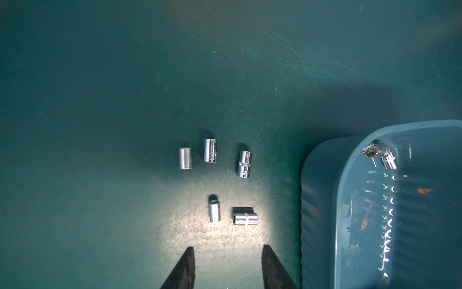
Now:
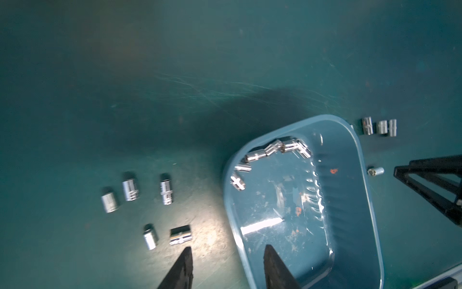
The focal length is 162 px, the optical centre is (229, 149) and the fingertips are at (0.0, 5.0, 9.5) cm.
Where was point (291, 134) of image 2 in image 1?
[382, 138]
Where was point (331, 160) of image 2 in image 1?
[425, 178]
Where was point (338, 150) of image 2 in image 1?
[442, 167]
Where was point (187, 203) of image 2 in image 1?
[257, 183]
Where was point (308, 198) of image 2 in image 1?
[378, 214]
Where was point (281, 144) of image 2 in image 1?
[373, 147]
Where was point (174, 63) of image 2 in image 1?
[286, 23]
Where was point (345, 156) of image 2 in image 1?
[451, 176]
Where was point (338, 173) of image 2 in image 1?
[431, 194]
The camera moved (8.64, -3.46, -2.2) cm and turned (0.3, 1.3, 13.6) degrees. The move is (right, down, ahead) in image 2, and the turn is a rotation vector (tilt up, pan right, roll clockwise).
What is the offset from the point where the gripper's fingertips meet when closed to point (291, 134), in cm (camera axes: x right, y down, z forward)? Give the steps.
Same point in image 1: (382, 138)
Lens distortion: small
With the camera's turn undone = (382, 138) rotated by (-0.3, -1.3, -13.6) degrees = (369, 105)
Disparity in x = 369 - 291 = 78 px
Pixels from centre = 369 - 229 = 140 px
Depth = (focal length * move right - pixels from centre * move ahead) / disparity = (162 * 8.64 - 140 * (-2.2)) / 78 = (1399.68 - (-308)) / 78 = 1707.68 / 78 = 21.9 cm
Right of the camera = (x - centre x) * depth / focal length = (291 - 229) * 21.9 / 162 = 8.4 cm
Down from the camera = (y - centre y) * depth / focal length = (134 - 149) * 21.9 / 162 = -2.0 cm
From the fingertips = (right, down, depth) - fingertips = (8.4, -2.0, 21.9) - (0.0, 5.0, 9.5) = (8.4, -7.0, 12.4) cm
Between the fingers? no
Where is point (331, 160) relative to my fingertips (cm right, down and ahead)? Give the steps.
Same point in image 1: (425, 178)
Lens distortion: small
With the camera's turn undone = (425, 178) rotated by (-0.3, -1.3, -13.6) degrees = (418, 133)
Disparity in x = 418 - 331 = 87 px
Pixels from centre = 418 - 229 = 189 px
Depth = (focal length * move right - pixels from centre * move ahead) / disparity = (162 * 8.64 - 189 * (-2.2)) / 87 = (1399.68 - (-415.8)) / 87 = 1815.48 / 87 = 20.9 cm
Right of the camera ≈ 13.3 cm
Down from the camera ≈ 1.3 cm
From the fingertips = (right, down, depth) - fingertips = (13.3, 1.3, 20.9) - (0.0, 5.0, 9.5) = (13.3, -3.7, 11.4) cm
Between the fingers? no
